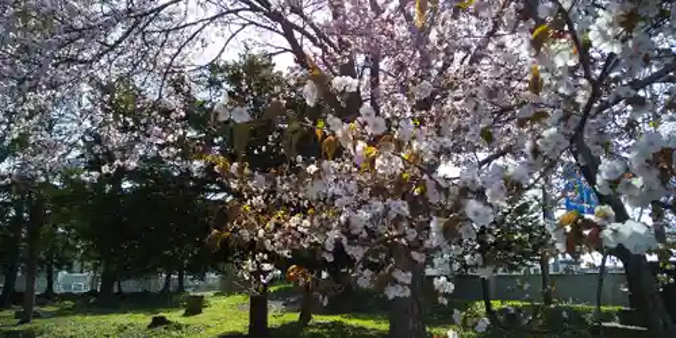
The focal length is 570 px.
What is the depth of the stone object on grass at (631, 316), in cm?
727.7
